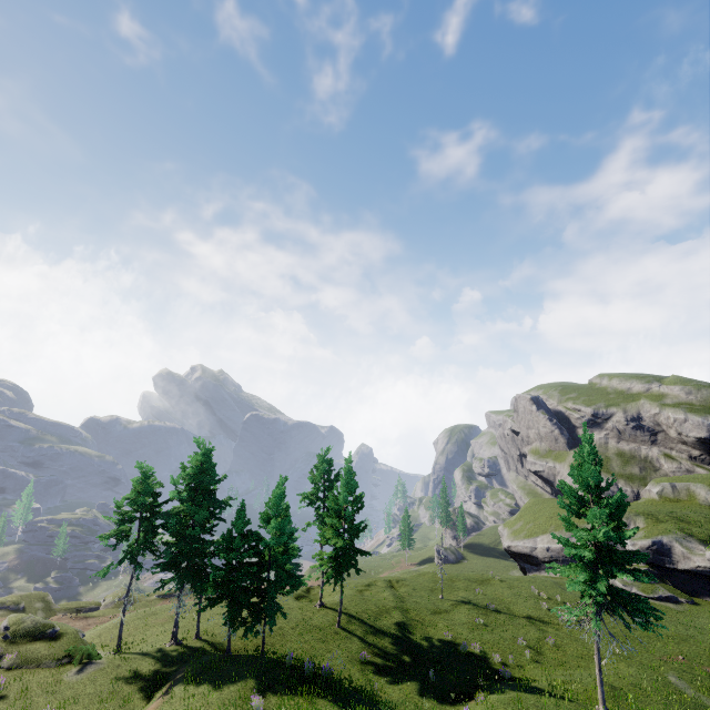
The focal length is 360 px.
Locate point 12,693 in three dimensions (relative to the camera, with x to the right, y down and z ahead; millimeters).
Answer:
(-18393, 18214, 19078)

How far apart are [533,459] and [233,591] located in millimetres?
66288

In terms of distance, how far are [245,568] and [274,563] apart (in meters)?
1.82

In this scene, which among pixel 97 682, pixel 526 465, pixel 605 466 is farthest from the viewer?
pixel 526 465

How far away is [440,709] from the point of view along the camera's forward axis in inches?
805

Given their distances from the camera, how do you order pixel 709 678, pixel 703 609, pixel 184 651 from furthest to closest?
pixel 703 609 > pixel 709 678 > pixel 184 651

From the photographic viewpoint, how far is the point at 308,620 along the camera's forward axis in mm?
29125

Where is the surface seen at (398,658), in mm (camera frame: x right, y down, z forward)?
(3152, 21821, 25531)

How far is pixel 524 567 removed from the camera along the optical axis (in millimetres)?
53531

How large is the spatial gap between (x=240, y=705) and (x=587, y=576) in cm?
1940

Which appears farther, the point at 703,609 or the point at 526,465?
the point at 526,465

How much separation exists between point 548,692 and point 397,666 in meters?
9.46

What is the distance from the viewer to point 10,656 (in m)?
21.4

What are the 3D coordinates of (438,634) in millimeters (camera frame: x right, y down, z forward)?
(6757, 22510, 28641)

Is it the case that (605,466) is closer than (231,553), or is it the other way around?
(231,553)

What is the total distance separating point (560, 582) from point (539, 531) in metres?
10.6

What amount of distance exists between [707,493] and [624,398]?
79.0ft

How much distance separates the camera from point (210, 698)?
17078 millimetres

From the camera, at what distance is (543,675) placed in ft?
78.3

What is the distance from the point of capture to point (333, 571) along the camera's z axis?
2750cm

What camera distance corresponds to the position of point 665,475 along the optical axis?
5669 centimetres

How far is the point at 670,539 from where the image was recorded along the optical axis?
39844 mm

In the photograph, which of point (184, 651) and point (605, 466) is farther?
point (605, 466)
